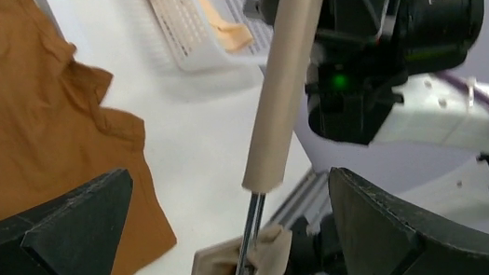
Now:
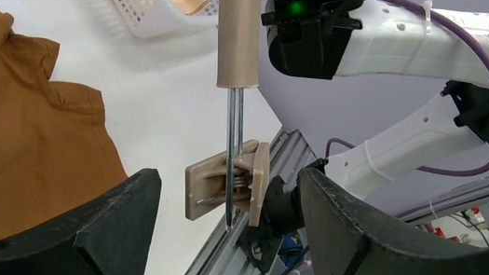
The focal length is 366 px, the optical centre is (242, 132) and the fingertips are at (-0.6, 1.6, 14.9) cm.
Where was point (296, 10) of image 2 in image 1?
[340, 83]
